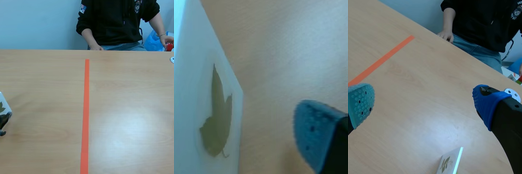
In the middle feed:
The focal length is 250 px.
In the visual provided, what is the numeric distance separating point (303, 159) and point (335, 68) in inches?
2.30

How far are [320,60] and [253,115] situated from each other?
54 millimetres

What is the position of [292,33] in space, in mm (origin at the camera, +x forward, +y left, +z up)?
(168, -20, 35)

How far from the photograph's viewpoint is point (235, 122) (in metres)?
0.137

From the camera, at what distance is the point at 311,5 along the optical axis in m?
0.175

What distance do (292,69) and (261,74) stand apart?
0.065 feet

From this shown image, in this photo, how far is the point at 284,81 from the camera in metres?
0.157

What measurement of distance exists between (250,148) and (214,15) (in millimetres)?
98

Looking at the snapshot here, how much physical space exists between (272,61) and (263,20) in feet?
0.103

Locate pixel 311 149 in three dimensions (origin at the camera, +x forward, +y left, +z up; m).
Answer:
(0.126, -0.025, -0.032)

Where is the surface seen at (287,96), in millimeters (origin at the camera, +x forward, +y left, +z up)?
(153, -16, -6)

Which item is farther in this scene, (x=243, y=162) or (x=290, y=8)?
(x=290, y=8)

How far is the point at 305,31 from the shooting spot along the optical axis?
0.168m

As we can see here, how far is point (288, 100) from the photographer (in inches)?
6.00

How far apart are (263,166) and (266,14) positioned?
0.102 meters

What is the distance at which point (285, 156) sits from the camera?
14.2 cm

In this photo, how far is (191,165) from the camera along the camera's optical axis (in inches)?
3.16

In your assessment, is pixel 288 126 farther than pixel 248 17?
No

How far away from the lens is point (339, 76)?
156mm

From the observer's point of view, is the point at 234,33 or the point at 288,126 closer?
the point at 288,126

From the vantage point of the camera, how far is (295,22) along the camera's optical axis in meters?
0.171
